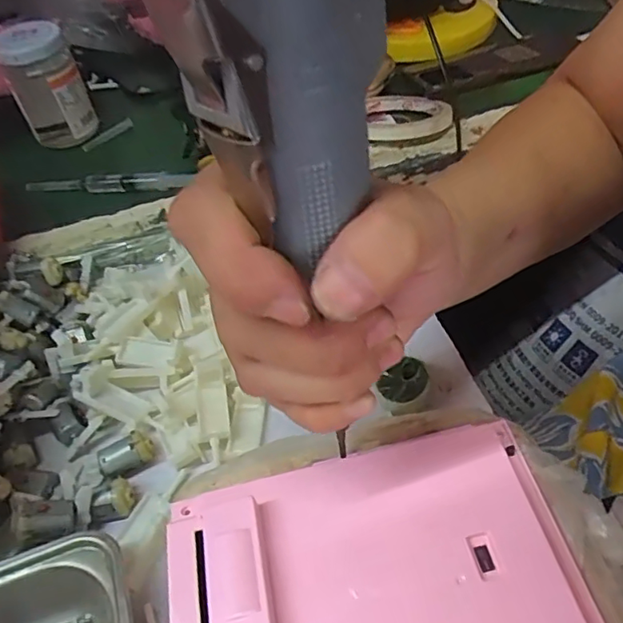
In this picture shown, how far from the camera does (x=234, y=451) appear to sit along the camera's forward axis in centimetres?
32.0

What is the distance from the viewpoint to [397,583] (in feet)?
0.703

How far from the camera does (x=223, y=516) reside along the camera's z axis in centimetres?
23.3

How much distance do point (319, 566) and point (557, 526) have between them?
3.98 inches

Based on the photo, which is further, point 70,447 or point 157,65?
point 157,65

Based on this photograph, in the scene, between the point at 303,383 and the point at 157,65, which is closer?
the point at 303,383

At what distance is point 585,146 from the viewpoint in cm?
29.9

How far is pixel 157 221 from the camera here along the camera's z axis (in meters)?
0.446

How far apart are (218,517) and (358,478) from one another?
6.1 cm

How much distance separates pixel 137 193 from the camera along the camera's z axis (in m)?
0.496

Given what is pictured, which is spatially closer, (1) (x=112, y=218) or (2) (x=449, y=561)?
(2) (x=449, y=561)

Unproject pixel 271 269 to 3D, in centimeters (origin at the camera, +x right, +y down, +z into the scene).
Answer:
(-1.0, -1.1, 14.8)

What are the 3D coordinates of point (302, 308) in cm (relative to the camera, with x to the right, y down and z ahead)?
(-0.2, -0.1, 15.3)

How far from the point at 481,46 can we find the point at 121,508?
22.37 inches

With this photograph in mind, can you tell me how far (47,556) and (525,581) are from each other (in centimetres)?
20.9

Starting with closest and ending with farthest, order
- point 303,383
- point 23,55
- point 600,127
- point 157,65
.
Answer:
point 303,383, point 600,127, point 23,55, point 157,65

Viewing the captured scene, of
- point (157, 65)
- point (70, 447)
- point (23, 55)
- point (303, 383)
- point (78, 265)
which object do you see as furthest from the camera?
point (157, 65)

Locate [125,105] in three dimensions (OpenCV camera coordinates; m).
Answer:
(-0.199, -0.220, 0.624)

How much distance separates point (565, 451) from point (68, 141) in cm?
51.6

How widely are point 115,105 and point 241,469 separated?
0.496 m

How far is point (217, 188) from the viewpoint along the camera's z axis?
0.498 ft

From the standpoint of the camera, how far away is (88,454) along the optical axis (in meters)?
0.335

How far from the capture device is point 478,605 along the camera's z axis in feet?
0.680
